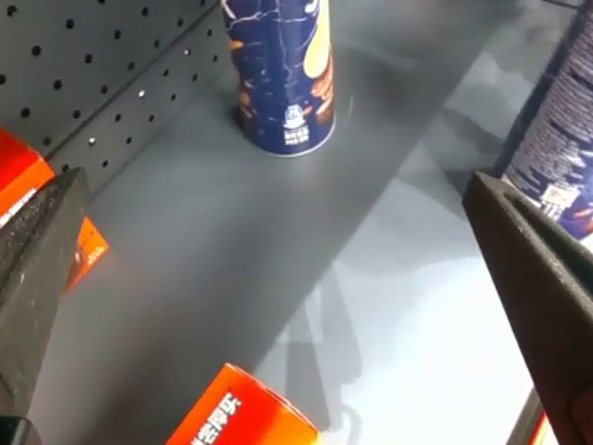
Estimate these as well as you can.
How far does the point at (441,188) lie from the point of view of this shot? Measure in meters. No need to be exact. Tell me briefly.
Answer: The depth of the point at (441,188) is 0.32 m.
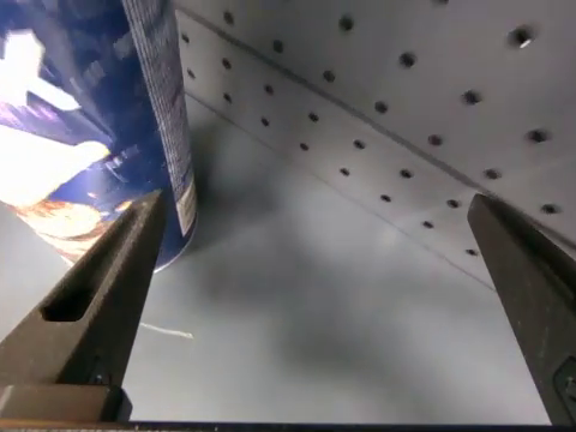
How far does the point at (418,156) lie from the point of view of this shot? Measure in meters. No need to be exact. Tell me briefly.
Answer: The depth of the point at (418,156) is 0.17 m.
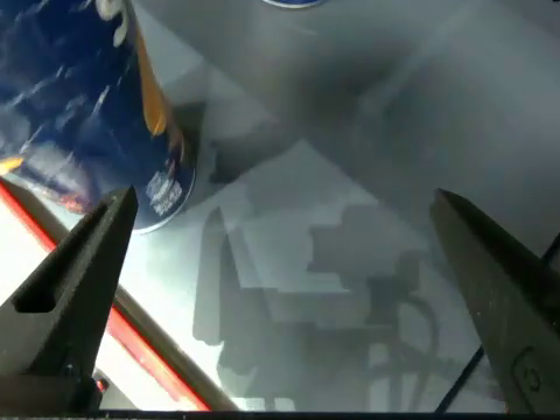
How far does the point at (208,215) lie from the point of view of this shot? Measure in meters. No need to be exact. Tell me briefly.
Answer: The depth of the point at (208,215) is 0.21 m.
